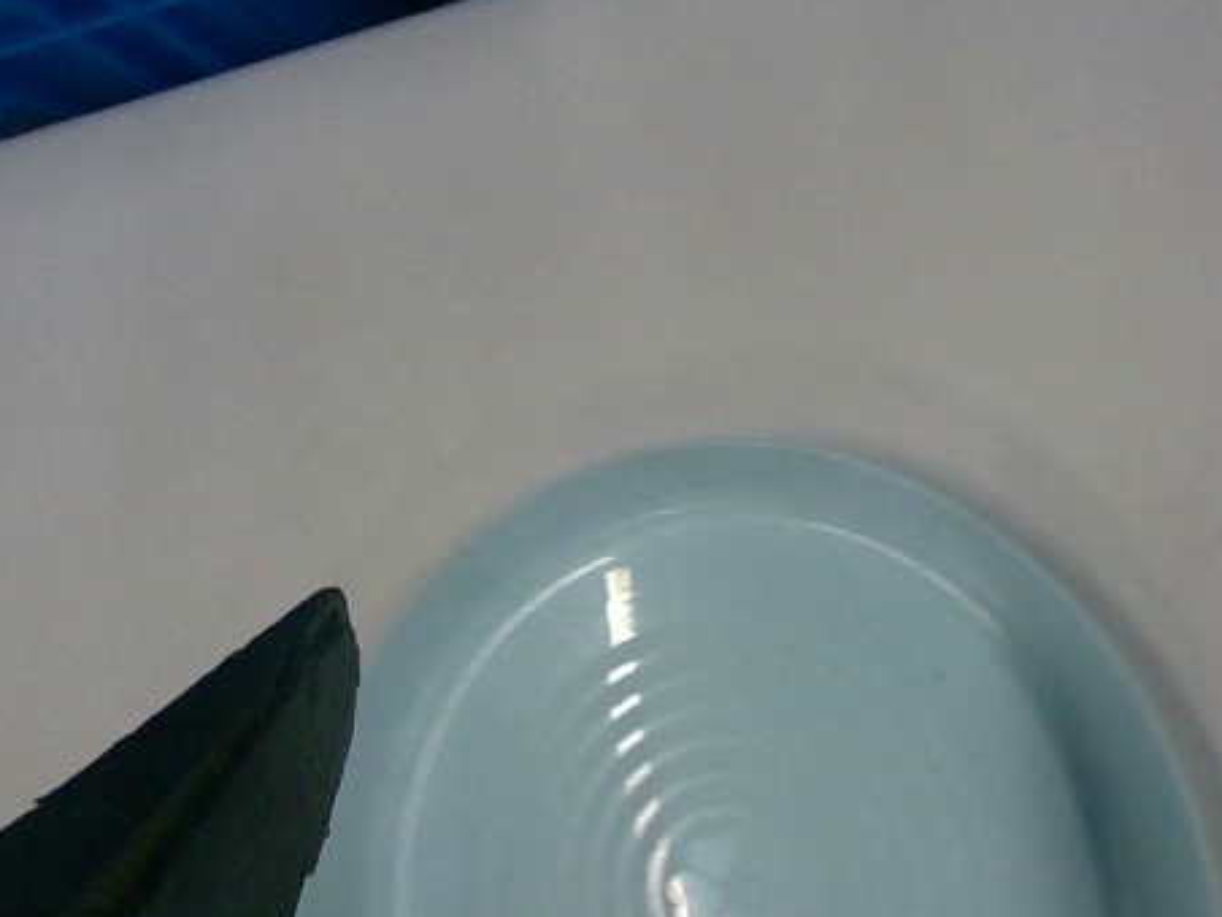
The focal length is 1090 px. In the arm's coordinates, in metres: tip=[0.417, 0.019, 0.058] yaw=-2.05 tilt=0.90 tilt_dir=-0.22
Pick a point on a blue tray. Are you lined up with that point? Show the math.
Blue tray: at (769, 753)
Where the gripper would land, going straight down: (953, 710)
Error right in the image ≈ -0.039 m
Error up in the image ≈ -0.009 m
Image right, in the arm's axes = (cos(yaw), sin(yaw)) = (cos(-2.05), sin(-2.05)) = (-0.461, -0.887)
Image up, in the arm's axes = (-sin(yaw), cos(yaw)) = (0.887, -0.461)
Move = error right * image right + error up * image up = -0.039 * (-0.461, -0.887) + (-0.009) * (0.887, -0.461) = (0.010, 0.039) m
Target = tip + move = (0.417, 0.019) + (0.010, 0.039) = (0.427, 0.058) m
Distance to move = sqrt(0.010^2 + 0.039^2) = 0.040 m
Lined up (within 0.02 m)? 0.040 >= 0.02, so no
